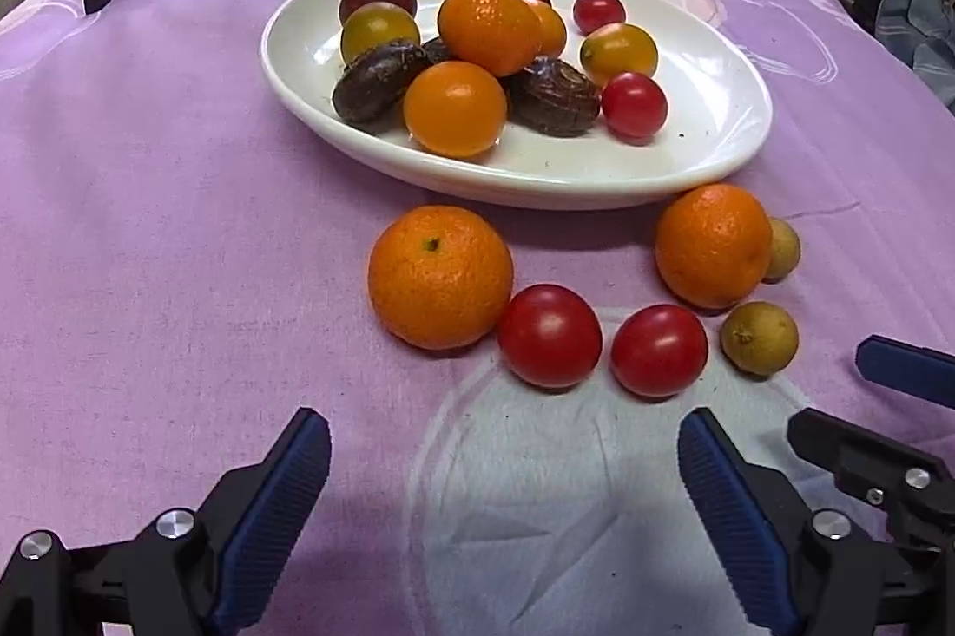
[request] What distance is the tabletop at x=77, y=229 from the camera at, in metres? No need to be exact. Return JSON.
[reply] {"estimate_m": 0.17}
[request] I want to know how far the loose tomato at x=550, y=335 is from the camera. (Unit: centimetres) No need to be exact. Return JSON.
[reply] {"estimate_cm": 15}
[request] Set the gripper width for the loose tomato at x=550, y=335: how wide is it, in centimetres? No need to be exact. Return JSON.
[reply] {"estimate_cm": 3}
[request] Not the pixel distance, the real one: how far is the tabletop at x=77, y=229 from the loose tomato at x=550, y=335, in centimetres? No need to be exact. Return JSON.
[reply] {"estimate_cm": 19}
